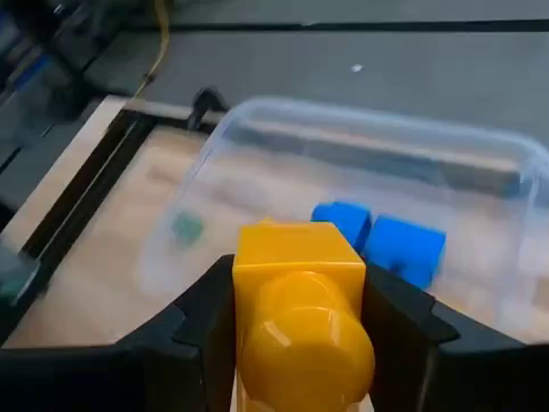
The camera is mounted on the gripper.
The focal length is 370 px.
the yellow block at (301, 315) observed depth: 3 inches
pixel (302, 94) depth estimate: 72 inches
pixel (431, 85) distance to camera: 63 inches
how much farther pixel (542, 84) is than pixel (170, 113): 32 inches
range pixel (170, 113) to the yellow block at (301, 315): 23 inches
